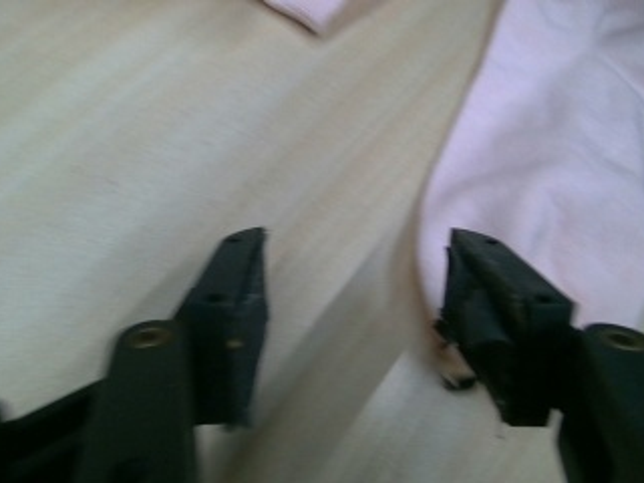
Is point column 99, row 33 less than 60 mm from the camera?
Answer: no
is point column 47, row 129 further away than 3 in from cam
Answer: yes
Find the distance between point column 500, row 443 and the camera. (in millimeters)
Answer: 120 mm
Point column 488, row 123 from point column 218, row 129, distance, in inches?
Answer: 3.6 in
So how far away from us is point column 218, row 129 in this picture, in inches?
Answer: 5.1 in
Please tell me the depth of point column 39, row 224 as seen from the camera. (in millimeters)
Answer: 111 mm
